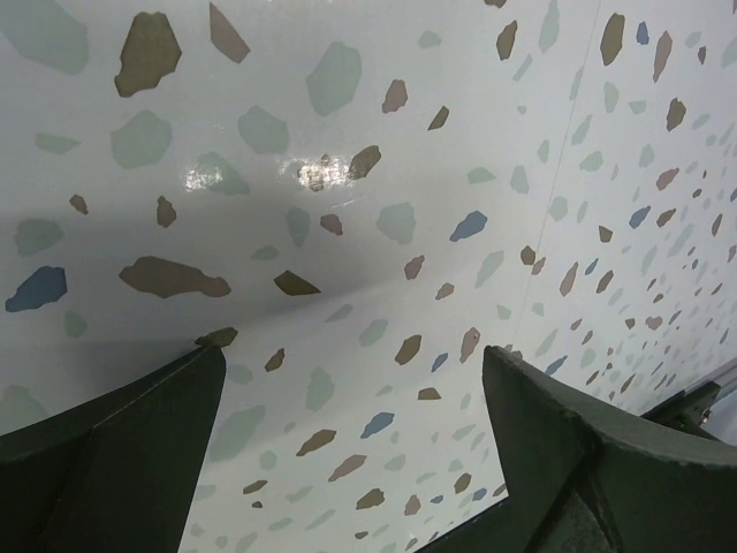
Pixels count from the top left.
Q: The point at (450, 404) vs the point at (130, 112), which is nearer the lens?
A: The point at (130, 112) is closer.
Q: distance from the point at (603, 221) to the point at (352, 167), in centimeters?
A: Roughly 16.2 centimetres.
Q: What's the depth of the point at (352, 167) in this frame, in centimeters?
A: That's 14.7 centimetres.
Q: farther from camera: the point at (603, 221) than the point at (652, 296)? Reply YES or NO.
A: NO
